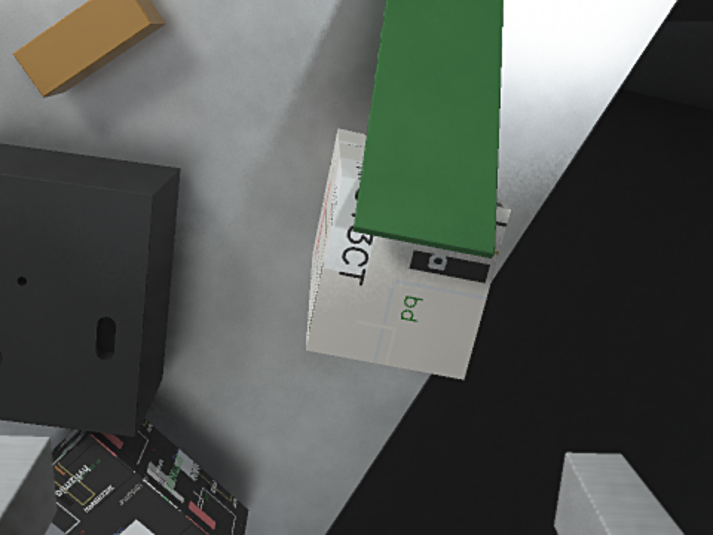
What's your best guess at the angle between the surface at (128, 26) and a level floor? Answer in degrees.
1
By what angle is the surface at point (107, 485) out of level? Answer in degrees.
0
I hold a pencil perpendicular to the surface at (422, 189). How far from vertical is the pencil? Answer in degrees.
47
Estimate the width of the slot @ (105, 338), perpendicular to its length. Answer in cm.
1.0
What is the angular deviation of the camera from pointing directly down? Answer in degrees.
18
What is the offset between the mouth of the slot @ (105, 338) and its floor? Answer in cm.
1.0
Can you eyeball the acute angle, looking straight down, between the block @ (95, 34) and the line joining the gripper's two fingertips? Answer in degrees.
34
